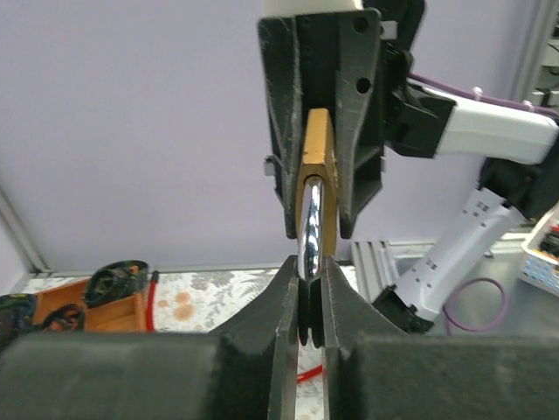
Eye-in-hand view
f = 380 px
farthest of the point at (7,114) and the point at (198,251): point at (198,251)
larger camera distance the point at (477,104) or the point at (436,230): point at (436,230)
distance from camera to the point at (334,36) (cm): 20.4
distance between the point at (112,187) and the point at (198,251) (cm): 22.8
